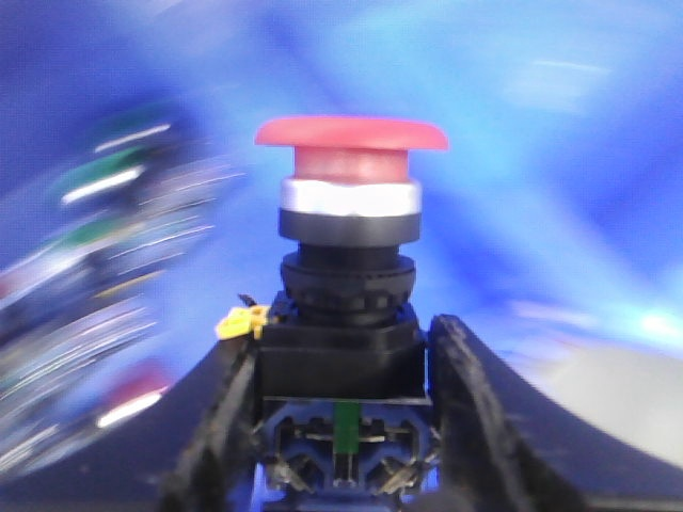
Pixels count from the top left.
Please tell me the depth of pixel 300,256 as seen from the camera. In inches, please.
4.2 inches
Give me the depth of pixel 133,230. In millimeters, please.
332 millimeters
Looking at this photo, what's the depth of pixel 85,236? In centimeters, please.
33.5 centimeters
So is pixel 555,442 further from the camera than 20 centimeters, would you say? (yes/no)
no
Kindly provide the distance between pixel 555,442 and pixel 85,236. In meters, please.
0.329 meters
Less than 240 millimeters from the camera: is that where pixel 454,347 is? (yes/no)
yes
